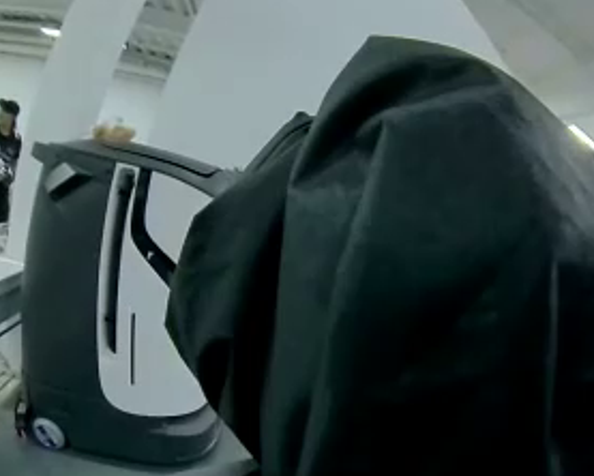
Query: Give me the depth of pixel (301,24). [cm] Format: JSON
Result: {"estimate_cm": 226.9}
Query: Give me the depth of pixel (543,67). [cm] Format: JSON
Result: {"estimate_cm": 524.1}
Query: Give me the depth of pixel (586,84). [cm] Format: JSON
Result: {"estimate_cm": 478.2}
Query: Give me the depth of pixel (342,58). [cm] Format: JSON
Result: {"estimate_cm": 230.1}
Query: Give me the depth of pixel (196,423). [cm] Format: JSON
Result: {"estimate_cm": 109.2}
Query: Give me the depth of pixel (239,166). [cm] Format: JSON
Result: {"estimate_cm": 236.3}
